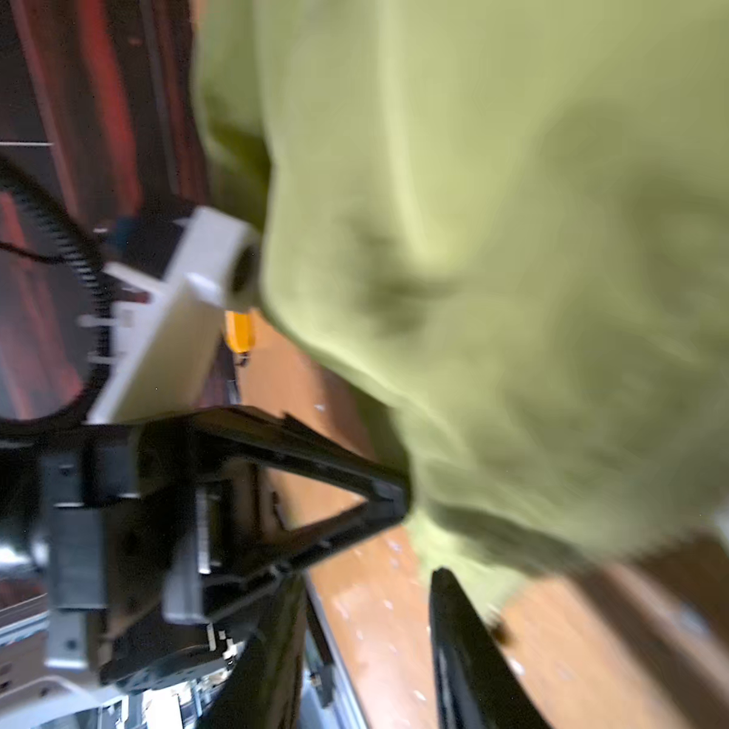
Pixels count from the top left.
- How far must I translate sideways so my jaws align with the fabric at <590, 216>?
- 1.2 inches to the right
